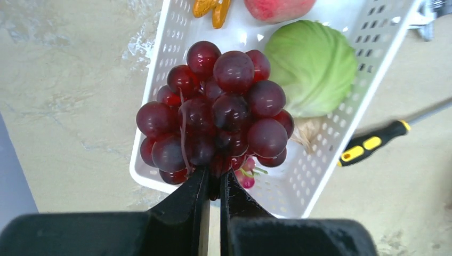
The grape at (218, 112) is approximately 1.9 cm in width.
